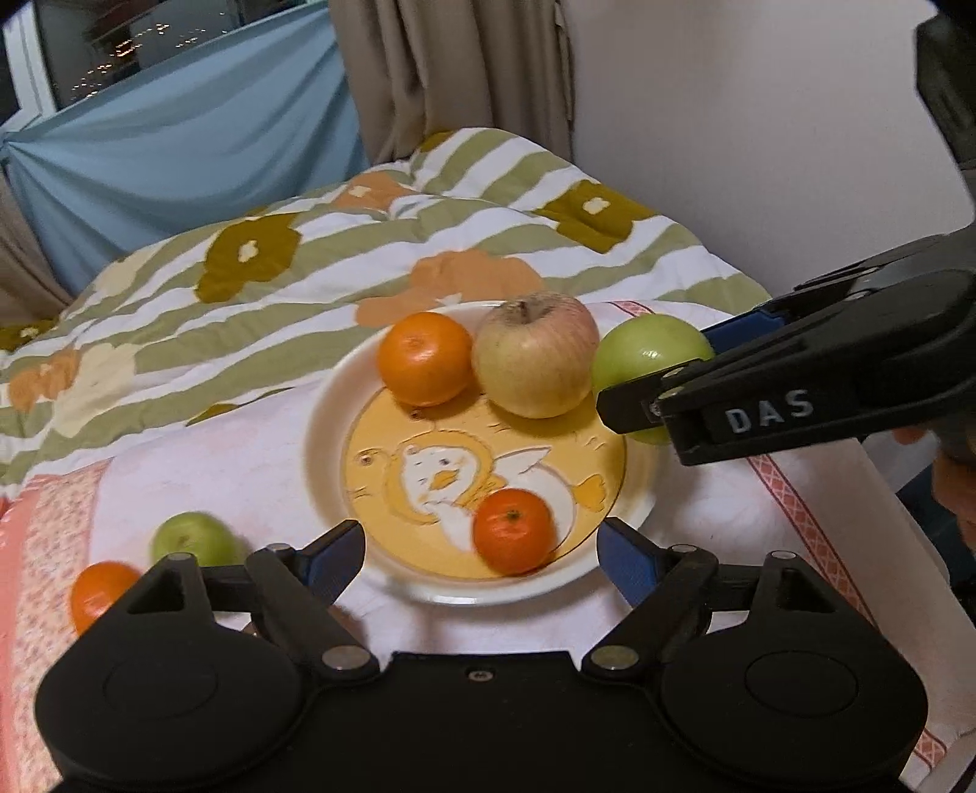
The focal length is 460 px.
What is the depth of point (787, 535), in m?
0.205
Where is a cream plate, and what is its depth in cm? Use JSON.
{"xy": [465, 450], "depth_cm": 25.9}
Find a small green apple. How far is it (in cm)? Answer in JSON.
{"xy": [201, 535], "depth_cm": 19.3}
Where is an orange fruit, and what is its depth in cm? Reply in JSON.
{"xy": [425, 354], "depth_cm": 25.6}
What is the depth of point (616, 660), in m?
0.061
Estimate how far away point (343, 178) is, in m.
1.257
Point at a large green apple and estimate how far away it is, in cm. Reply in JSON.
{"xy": [648, 342], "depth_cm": 16.3}
